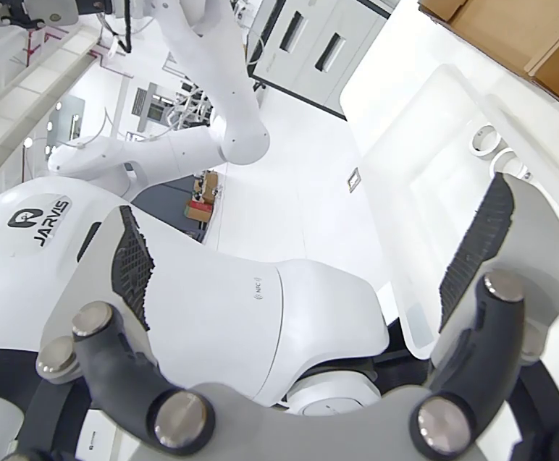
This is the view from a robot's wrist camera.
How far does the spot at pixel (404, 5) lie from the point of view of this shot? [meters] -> About 0.715 meters
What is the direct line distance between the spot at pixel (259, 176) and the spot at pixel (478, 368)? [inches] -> About 165.2 inches
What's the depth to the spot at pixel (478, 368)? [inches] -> About 2.5 inches
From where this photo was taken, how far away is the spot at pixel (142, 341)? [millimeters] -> About 87 millimeters
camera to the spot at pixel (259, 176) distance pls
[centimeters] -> About 419.2 centimeters
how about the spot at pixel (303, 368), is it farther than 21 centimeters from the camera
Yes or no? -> Yes
